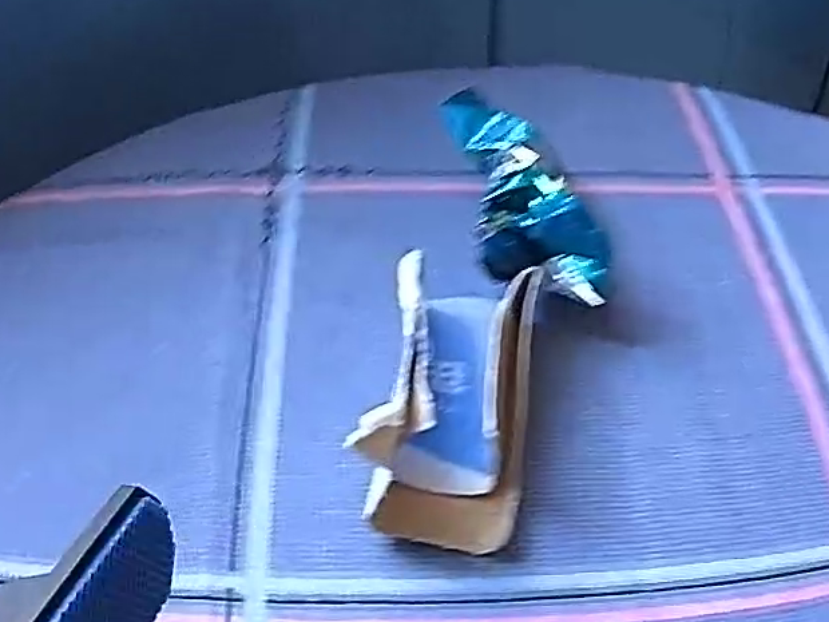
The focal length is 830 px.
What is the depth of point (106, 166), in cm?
29.7
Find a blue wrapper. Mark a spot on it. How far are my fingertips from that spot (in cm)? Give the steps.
Where the fingertips would meet: at (506, 490), depth ~ 13.1 cm
Blue wrapper: at (528, 225), depth ~ 24.4 cm
Forward = object depth - fingertip depth = 24.4 - 13.1 = 11.3 cm
Right of the fingertips ~ 0.6 cm
Down from the fingertips ~ -4.9 cm
Total distance = sqrt(forward**2 + right**2 + down**2) = sqrt(11.3**2 + 0.6**2 + (-4.9)**2) = 12.3 cm
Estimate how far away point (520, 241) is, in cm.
24.5
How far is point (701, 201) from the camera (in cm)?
30.4
